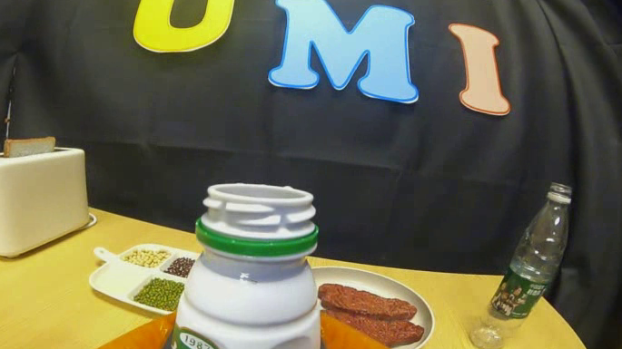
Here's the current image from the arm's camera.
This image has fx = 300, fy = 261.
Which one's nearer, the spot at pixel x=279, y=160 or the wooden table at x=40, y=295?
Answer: Between the spot at pixel x=279, y=160 and the wooden table at x=40, y=295, the one that comes first in depth is the wooden table at x=40, y=295.
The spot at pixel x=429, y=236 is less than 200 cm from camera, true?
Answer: Yes.
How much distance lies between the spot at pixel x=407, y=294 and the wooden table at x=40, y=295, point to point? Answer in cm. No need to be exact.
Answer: The distance from the spot at pixel x=407, y=294 to the wooden table at x=40, y=295 is 45 cm.
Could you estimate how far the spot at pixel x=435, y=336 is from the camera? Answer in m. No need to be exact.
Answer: Seen from the camera, the spot at pixel x=435, y=336 lies at a depth of 0.29 m.
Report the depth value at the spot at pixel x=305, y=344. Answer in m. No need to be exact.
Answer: The range from the camera to the spot at pixel x=305, y=344 is 0.09 m.
